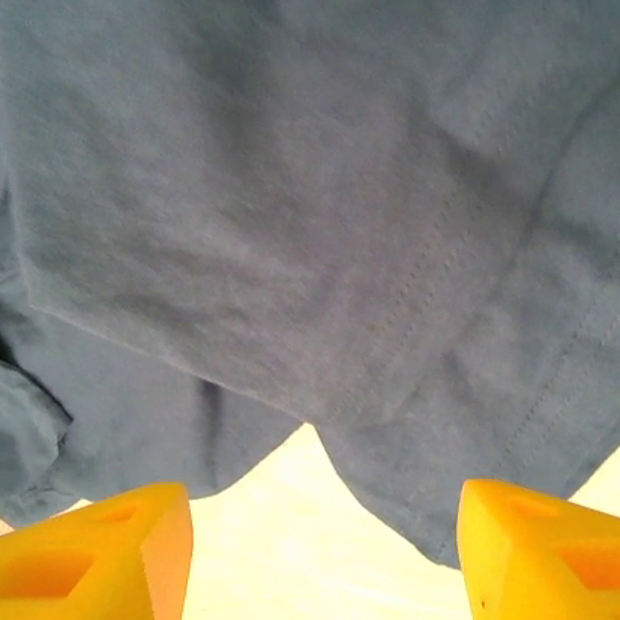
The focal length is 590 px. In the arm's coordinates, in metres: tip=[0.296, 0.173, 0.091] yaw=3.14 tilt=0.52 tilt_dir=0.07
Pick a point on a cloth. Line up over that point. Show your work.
Cloth: pixel (425, 192)
Where the gripper would land: (460, 313)
Gap right in the picture ≈ -0.011 m
Gap up in the picture ≈ 0.029 m
Picture right, in the arm's axes = (cos(yaw), sin(yaw)) = (cos(3.14), sin(3.14)) = (-1.000, 0.002)
Picture up, in the arm's axes = (-sin(yaw), cos(yaw)) = (-0.002, -1.000)
Move = gap right × picture right + gap up × picture up = -0.011 × (-1.000, 0.002) + 0.029 × (-0.002, -1.000) = (0.011, -0.029) m
New position = tip + move = (0.296, 0.173) + (0.011, -0.029) = (0.307, 0.144) m
Length of the move = √(0.011² + (-0.029)²) = 0.031 m
Already lined up (within 0.02 m)? 0.031 ≥ 0.02, so no
